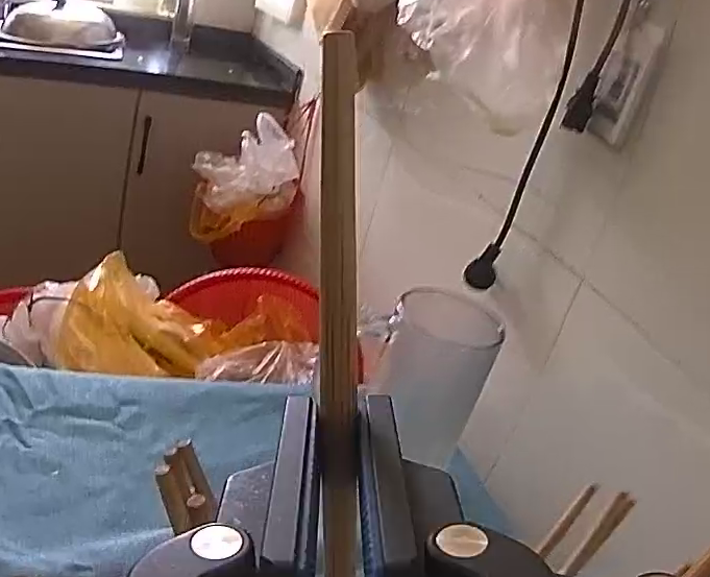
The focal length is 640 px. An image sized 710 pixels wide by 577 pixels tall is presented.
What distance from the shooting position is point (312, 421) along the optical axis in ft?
0.384

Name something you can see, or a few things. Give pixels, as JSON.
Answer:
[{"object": "glass mug", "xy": [439, 380]}]

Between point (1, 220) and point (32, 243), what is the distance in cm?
9.2

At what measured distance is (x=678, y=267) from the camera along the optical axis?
48.4cm

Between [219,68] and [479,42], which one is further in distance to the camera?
[219,68]

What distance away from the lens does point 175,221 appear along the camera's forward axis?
1.417 m

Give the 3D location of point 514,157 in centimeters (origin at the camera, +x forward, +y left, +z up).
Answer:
(68.6, -17.7, 14.4)

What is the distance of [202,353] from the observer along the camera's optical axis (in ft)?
2.788

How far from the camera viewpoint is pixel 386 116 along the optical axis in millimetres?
971

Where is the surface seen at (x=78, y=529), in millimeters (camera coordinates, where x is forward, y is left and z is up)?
(367, 176, -158)

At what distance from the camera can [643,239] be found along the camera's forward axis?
1.699 feet

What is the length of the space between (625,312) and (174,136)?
1064 millimetres

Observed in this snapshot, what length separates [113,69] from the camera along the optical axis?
3.969ft

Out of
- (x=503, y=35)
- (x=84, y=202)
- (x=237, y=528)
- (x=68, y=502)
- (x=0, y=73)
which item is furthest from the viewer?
(x=84, y=202)

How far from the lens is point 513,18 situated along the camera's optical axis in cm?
59.7

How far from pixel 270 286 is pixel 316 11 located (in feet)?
1.556

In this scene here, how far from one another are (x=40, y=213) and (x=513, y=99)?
109.8 cm

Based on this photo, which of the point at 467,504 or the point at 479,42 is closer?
the point at 467,504
